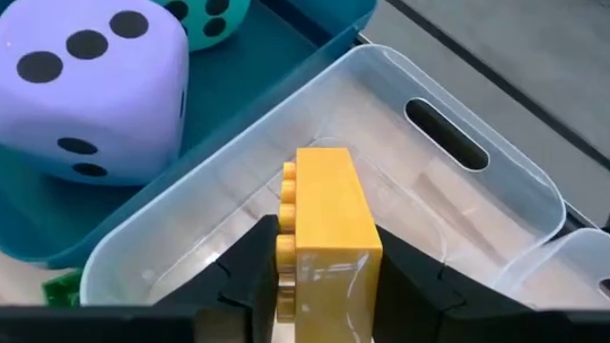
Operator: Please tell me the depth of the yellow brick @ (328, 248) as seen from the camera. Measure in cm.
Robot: About 8.1 cm.
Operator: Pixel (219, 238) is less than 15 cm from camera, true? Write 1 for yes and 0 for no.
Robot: 0
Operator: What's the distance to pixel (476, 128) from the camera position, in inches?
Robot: About 8.6 in.
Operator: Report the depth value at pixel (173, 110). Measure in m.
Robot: About 0.170 m.
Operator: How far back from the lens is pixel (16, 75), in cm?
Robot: About 14.3 cm.
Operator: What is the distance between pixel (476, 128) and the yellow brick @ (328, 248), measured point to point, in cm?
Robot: About 17.3 cm.
